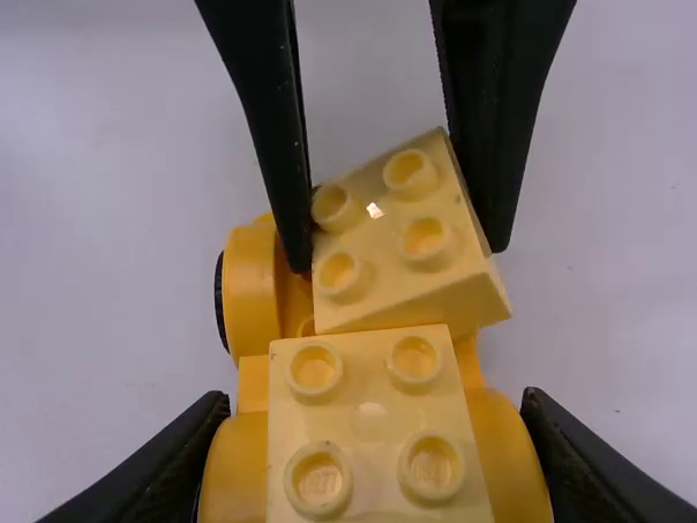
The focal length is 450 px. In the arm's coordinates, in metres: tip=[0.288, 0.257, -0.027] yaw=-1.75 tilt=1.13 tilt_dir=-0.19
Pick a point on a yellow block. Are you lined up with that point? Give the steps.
Yellow block: pixel (232, 493)
Where the gripper would land if it went straight down: (373, 417)
Offset right in the picture ≈ -0.022 m
Offset up in the picture ≈ -0.018 m
Picture right, in the arm's axes = (cos(yaw), sin(yaw)) = (cos(-1.75), sin(-1.75)) = (-0.178, -0.984)
Picture up, in the arm's axes = (-sin(yaw), cos(yaw)) = (0.984, -0.178)
Move = offset right * picture right + offset up * picture up = -0.022 * (-0.178, -0.984) + (-0.018) * (0.984, -0.178) = (-0.014, 0.025) m
Target = tip + move = (0.288, 0.257) + (-0.014, 0.025) = (0.274, 0.282) m
Distance to move = sqrt((-0.014)^2 + 0.025^2) = 0.029 m
Lined up (within 0.02 m)? 0.029 >= 0.02, so no
